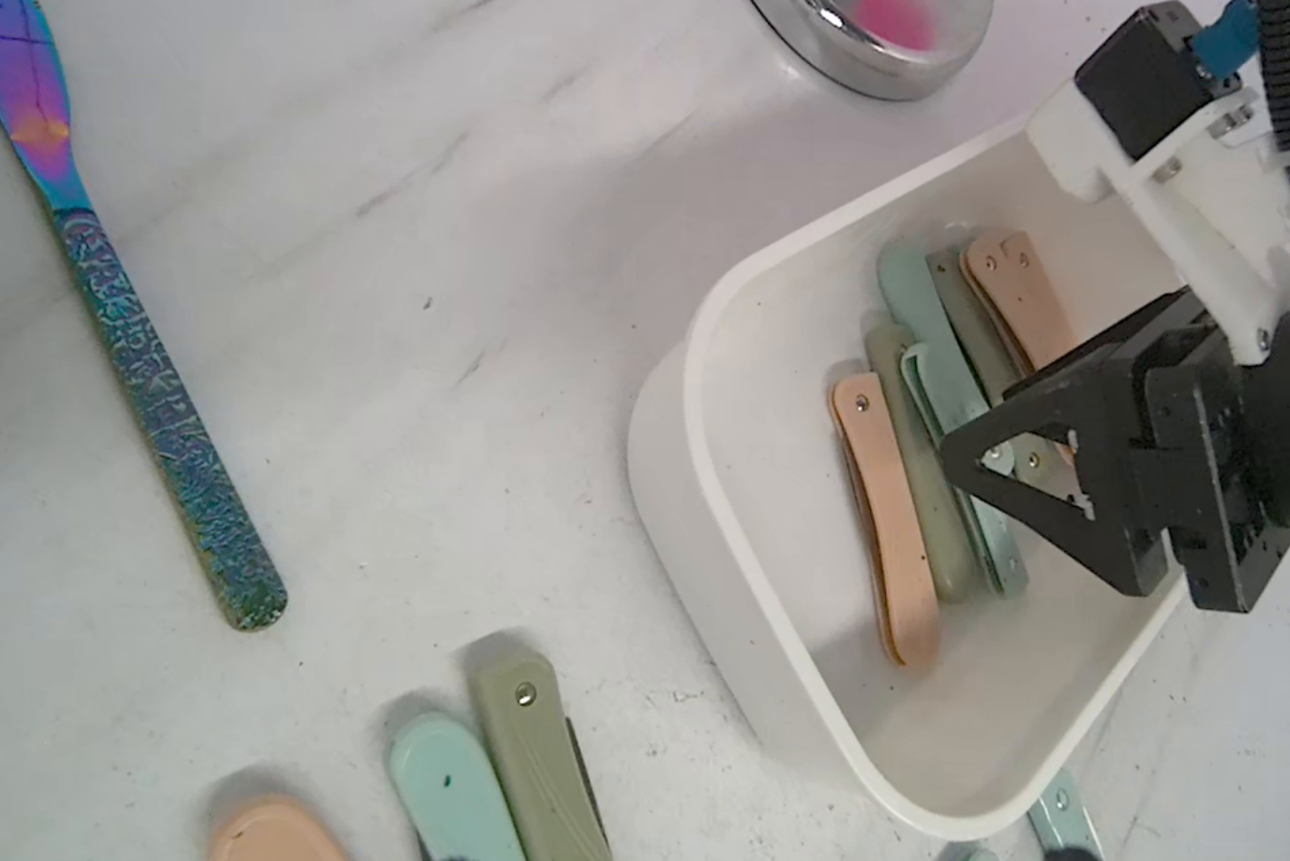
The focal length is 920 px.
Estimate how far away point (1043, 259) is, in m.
0.402
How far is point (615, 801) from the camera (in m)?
0.259
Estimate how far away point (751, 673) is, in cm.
25.7
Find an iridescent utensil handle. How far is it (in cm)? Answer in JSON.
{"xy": [197, 479], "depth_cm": 22.0}
